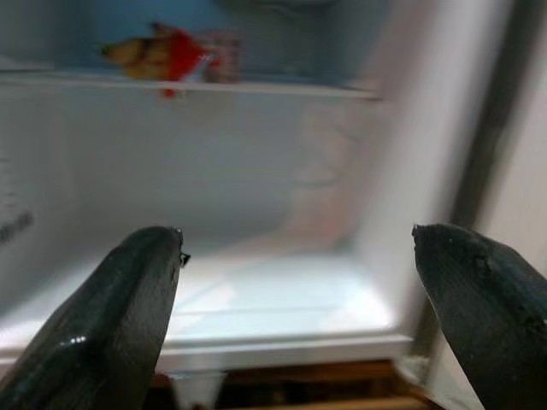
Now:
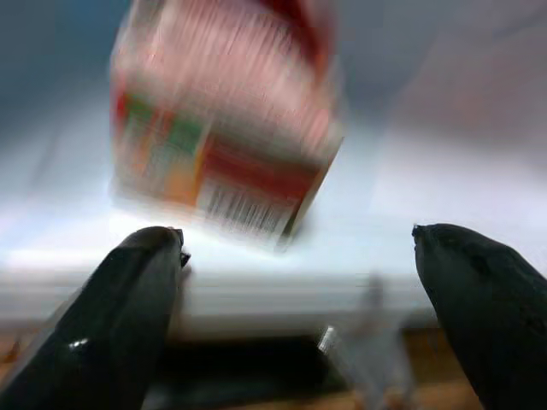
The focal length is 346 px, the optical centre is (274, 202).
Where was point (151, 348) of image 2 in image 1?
on the gripper
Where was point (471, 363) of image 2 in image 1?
on the gripper
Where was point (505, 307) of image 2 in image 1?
on the gripper
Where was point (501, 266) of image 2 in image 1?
on the gripper
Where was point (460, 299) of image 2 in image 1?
on the gripper
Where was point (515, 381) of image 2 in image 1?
on the gripper
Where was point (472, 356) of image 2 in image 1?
on the gripper
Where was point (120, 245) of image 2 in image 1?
on the gripper
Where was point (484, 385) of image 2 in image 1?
on the gripper
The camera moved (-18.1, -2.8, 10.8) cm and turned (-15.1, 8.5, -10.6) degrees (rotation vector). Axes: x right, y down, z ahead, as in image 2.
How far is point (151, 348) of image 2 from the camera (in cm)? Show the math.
Match in image 1: it moves with the camera, so can't triangulate
Depth ≈ 7.5 cm
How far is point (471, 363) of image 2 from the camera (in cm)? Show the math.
Match in image 1: it moves with the camera, so can't triangulate
Depth ≈ 7.7 cm
